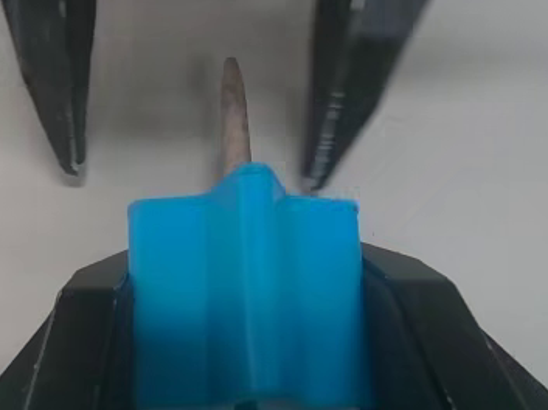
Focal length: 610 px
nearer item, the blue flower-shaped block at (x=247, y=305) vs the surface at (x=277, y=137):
The blue flower-shaped block at (x=247, y=305).
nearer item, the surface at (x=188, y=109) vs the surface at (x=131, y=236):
The surface at (x=131, y=236).
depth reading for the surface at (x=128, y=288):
3 inches.
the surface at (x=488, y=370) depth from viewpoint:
3 inches.
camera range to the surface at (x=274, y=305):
3 inches.
